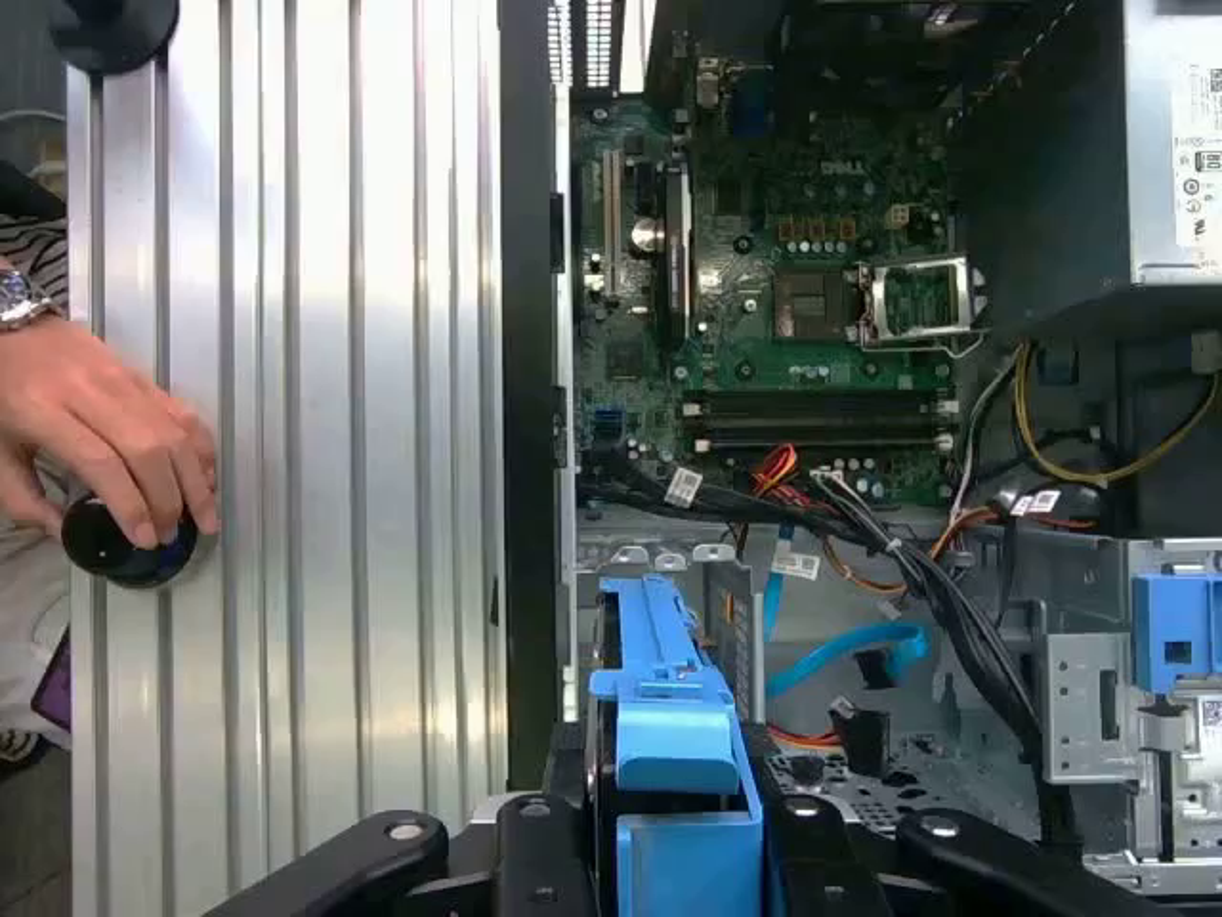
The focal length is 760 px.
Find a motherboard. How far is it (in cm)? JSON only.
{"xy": [770, 277], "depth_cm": 45.0}
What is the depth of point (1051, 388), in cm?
46.1
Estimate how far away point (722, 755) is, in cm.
11.2
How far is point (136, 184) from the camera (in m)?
0.465
